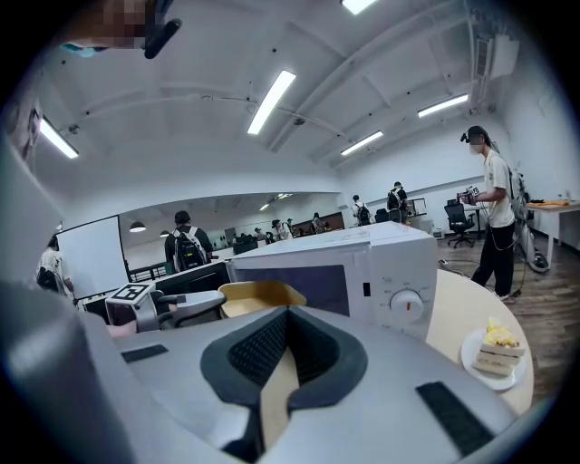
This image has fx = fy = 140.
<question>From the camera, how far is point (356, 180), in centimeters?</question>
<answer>436.8</answer>
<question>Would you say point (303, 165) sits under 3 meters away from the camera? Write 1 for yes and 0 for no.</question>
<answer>0</answer>
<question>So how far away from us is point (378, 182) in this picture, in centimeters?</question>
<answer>378.7</answer>
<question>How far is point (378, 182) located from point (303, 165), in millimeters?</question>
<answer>2485</answer>
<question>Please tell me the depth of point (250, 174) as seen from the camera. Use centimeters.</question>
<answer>307.6</answer>
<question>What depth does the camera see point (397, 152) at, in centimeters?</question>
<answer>304.7</answer>
